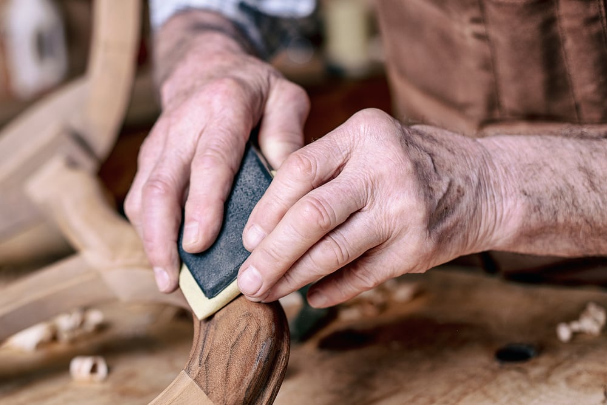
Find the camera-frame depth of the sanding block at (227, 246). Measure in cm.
47.0 centimeters.
